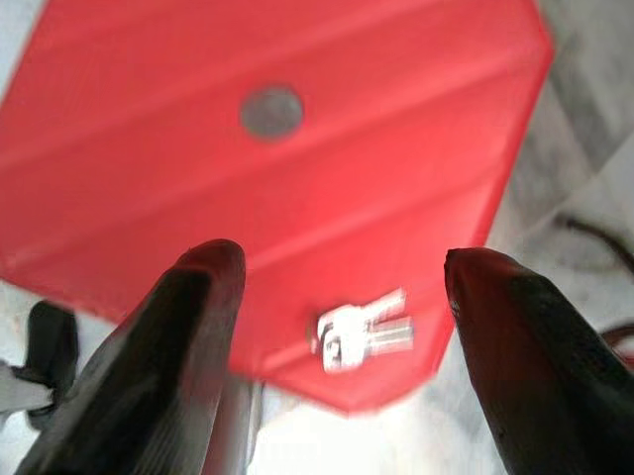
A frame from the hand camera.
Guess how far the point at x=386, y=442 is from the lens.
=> Its depth is about 62.7 cm.
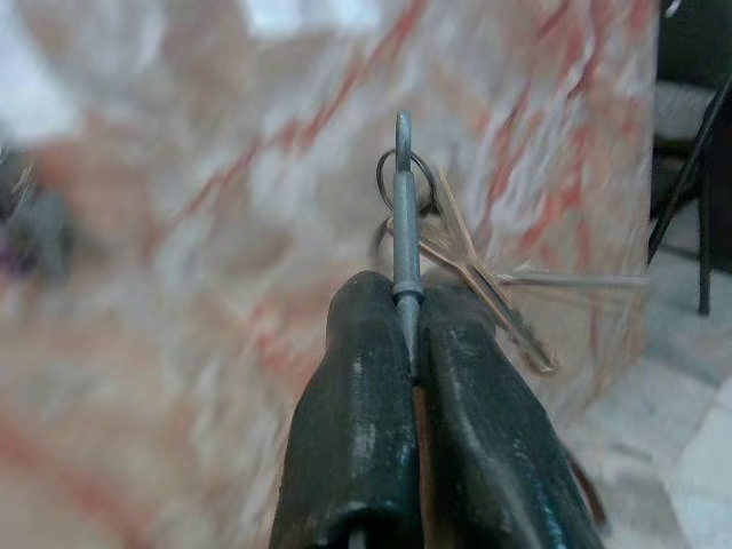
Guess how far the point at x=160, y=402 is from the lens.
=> Its depth is about 33.0 cm.
